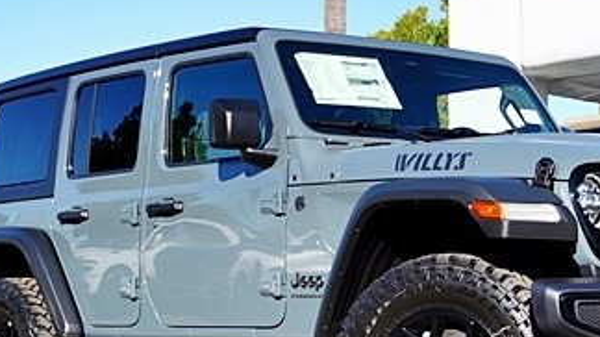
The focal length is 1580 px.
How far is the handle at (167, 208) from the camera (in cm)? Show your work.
Edges: (145, 210), (183, 205)
True size ≈ 16.4 cm
Size in the image = √((183 − 145)² + (210 − 205)²) = 38 px
Depth = focal length × true size ÷ size in the image = 1580 × 16.4 ÷ 38 = 681.9 cm
